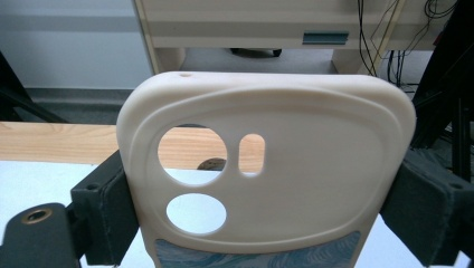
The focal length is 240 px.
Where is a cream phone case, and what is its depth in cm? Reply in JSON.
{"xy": [268, 168], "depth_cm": 7.1}
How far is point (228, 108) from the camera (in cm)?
6.3
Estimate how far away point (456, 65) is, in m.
0.893
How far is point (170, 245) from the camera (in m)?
0.080
